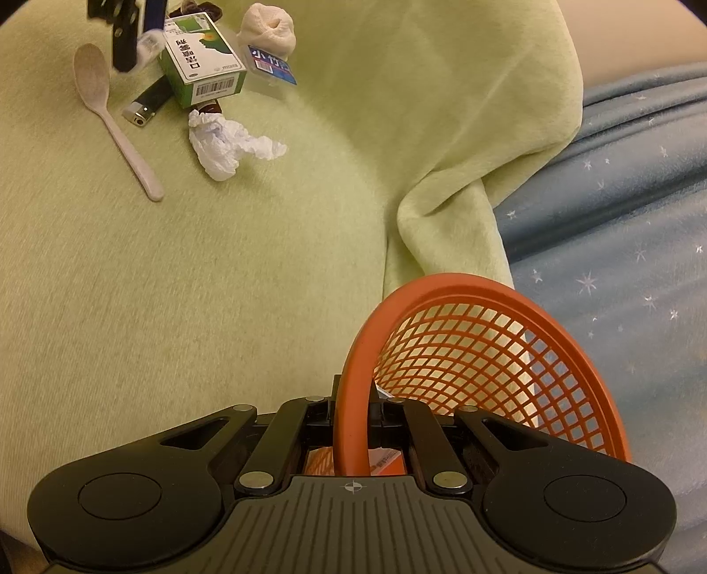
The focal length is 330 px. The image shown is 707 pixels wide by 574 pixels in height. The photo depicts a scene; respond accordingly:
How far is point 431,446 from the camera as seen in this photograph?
74 millimetres

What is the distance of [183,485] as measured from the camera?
2.22 inches

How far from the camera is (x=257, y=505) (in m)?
0.054

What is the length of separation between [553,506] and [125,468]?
3.26 inches

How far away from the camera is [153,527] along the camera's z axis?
1.76 inches

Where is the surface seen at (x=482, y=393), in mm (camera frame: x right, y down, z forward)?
(101, 43, 194)

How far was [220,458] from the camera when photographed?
0.069 meters

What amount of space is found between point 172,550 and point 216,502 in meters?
0.013

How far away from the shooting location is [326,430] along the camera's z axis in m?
0.095

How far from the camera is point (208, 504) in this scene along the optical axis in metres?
0.052

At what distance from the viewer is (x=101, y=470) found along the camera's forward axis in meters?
0.057

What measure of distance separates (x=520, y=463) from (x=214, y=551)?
0.201ft

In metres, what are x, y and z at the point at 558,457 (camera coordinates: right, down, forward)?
(0.054, 0.030, 0.060)

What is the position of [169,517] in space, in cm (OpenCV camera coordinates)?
(-2.4, 3.2, 4.8)

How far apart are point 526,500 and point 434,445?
0.090ft

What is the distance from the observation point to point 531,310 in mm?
158

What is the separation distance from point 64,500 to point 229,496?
0.033 meters
